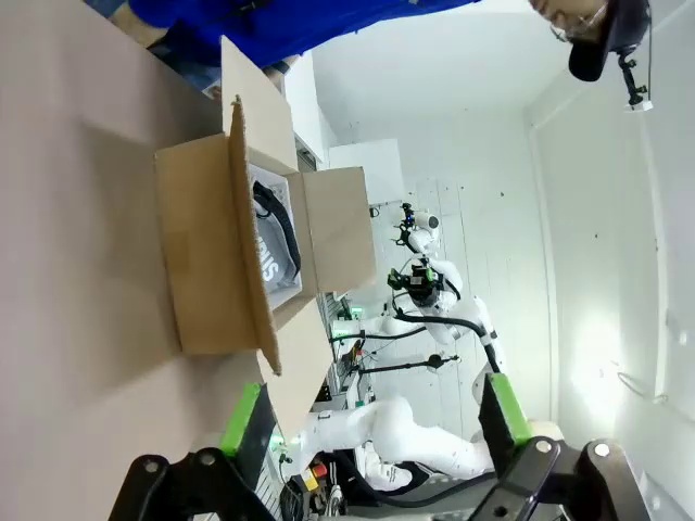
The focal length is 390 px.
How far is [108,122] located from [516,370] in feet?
11.966

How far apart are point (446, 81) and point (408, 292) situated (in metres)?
2.002

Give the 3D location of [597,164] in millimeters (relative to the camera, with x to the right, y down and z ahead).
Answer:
(1626, -662, 2149)

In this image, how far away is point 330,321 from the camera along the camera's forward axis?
207.2cm

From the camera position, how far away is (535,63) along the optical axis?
83.58 inches

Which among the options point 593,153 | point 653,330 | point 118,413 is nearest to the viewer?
point 118,413

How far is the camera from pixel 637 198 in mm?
1802

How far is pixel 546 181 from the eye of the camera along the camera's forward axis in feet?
9.676

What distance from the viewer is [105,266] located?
328 mm

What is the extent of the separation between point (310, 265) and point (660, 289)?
80.87 inches

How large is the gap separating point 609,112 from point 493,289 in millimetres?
1839

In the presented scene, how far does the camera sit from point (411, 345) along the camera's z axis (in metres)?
3.024

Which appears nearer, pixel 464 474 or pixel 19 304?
pixel 19 304

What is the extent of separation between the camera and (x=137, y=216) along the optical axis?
387 millimetres

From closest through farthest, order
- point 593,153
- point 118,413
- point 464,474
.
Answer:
point 118,413 < point 464,474 < point 593,153

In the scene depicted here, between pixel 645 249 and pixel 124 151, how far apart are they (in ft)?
7.995

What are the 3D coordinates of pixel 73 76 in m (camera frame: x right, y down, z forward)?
(-0.258, -0.179, 0.277)

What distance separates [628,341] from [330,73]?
2.619 meters

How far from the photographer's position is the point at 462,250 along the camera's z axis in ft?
10.815

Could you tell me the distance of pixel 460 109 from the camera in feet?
9.825

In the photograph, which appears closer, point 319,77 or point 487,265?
point 319,77

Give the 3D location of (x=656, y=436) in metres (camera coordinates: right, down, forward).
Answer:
(1.937, 1.069, 1.755)

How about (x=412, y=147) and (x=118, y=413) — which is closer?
(x=118, y=413)
